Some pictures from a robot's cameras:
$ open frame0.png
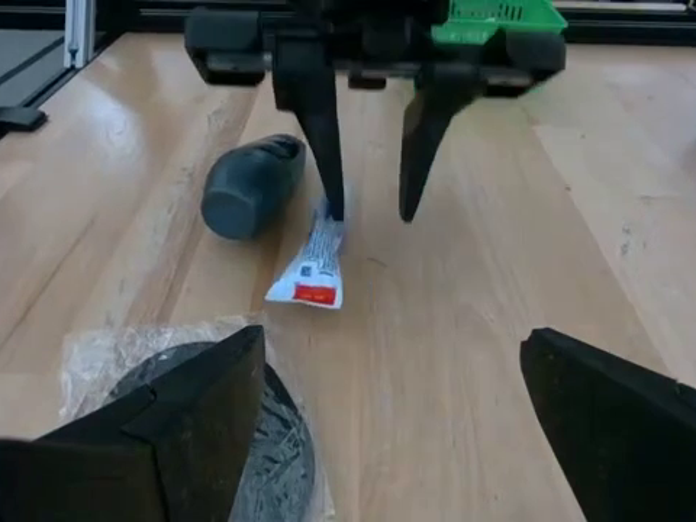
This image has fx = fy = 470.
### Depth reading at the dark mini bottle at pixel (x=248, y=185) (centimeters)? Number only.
24.7

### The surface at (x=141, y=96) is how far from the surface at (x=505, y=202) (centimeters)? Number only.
31.9

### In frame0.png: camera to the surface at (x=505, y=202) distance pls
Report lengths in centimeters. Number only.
30.4

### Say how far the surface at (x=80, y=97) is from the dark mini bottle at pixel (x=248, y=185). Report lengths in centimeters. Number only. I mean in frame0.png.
25.9

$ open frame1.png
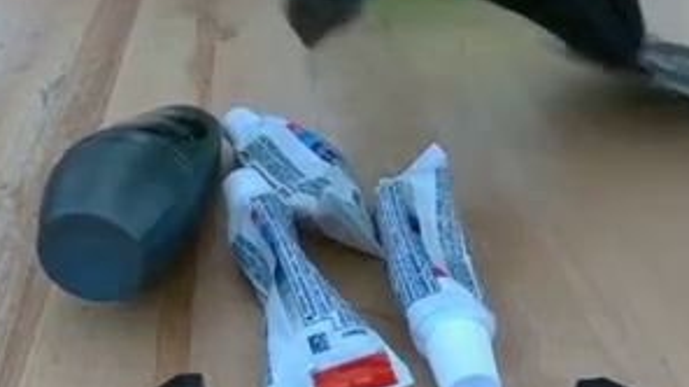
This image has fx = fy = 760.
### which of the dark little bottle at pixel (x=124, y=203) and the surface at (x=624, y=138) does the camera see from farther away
surface at (x=624, y=138)

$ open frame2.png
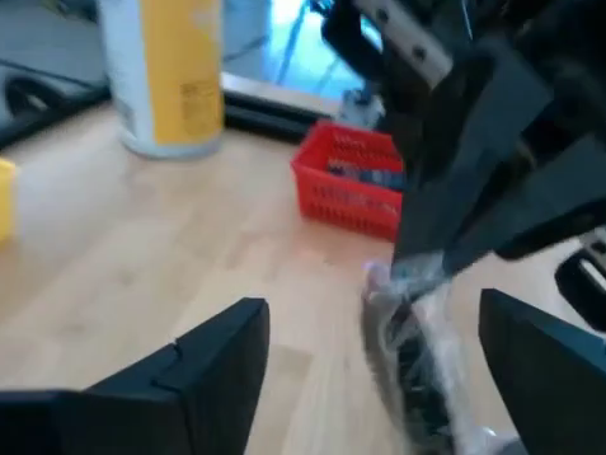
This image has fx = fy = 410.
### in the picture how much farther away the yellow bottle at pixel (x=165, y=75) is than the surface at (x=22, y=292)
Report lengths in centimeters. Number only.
10.6

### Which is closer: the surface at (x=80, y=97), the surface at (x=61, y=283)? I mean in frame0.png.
surface at (x=61, y=283)

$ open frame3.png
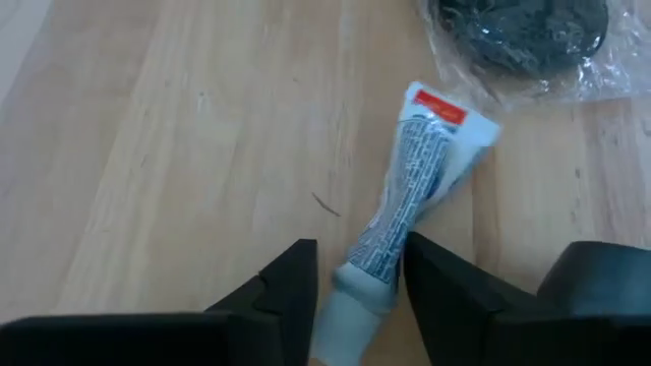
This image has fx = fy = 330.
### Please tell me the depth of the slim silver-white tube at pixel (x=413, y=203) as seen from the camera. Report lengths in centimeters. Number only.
10.4

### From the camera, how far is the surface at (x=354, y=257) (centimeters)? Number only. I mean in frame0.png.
26.2

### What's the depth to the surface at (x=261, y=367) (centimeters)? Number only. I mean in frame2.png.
9.6

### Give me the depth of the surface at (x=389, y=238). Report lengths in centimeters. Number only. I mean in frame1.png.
21.9

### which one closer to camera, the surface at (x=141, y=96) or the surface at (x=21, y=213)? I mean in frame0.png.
surface at (x=21, y=213)

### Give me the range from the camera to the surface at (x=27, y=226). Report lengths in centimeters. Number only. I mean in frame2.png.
34.5

